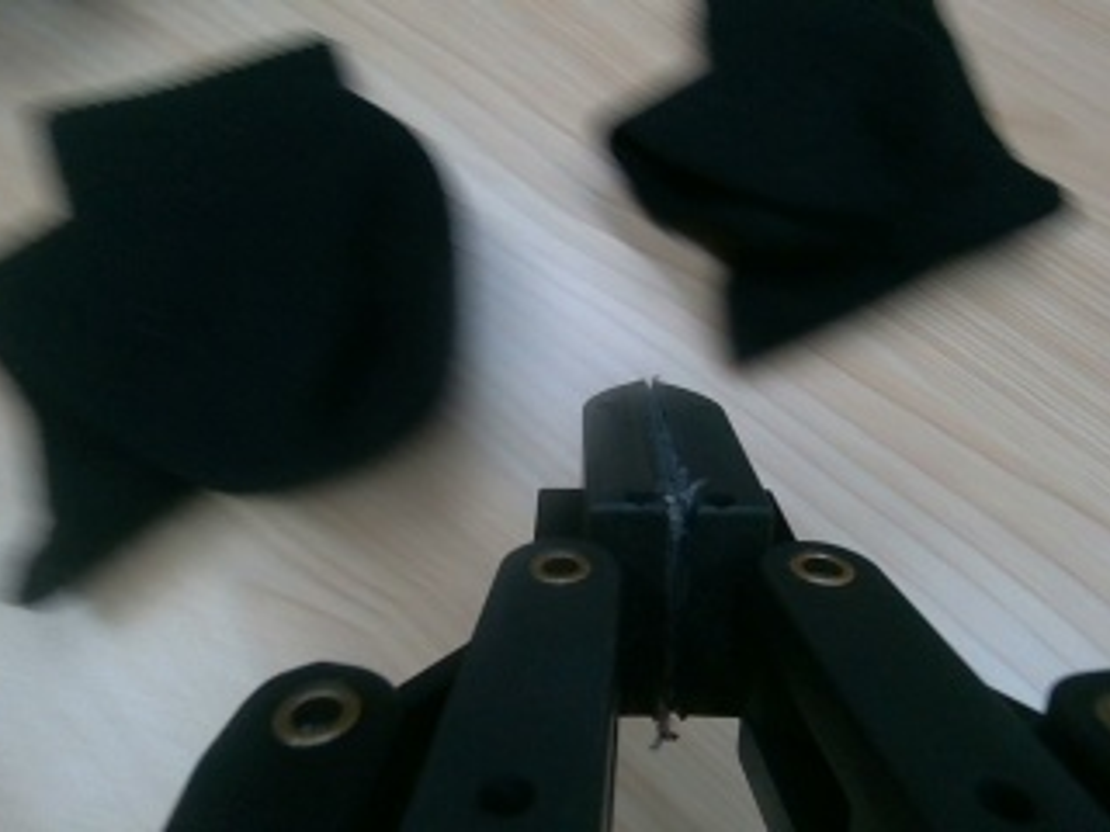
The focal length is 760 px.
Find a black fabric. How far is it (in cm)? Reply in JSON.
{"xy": [216, 324], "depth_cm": 16.1}
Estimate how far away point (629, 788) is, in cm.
12.8
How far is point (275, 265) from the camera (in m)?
0.167
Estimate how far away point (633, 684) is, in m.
0.082
